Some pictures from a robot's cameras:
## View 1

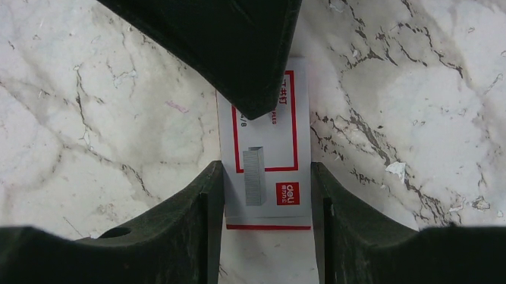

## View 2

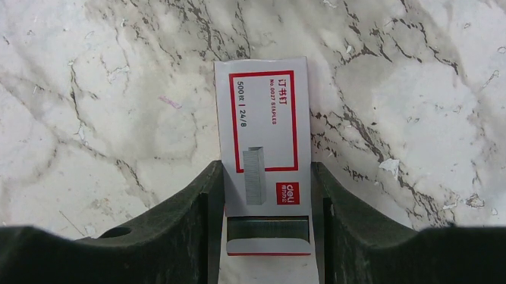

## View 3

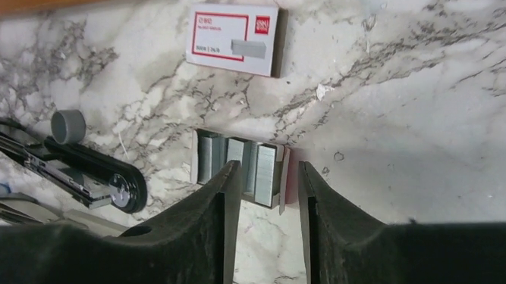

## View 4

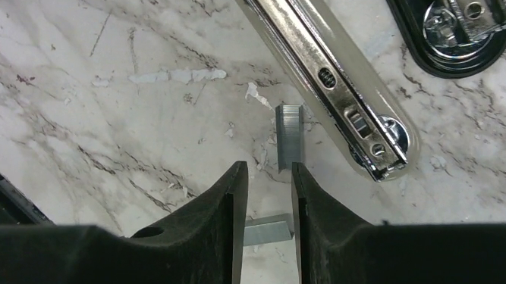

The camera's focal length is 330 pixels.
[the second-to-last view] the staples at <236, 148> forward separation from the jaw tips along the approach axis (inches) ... 1.6
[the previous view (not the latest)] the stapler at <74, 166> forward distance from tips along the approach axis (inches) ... 3.3
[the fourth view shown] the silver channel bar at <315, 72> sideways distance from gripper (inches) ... 0.8 to the right
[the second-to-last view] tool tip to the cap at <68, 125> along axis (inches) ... 4.5
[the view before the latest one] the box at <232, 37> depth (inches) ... 7.8
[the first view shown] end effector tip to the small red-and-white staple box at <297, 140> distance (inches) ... 0.7
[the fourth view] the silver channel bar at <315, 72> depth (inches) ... 5.5
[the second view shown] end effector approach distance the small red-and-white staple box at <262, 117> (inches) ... 0.5
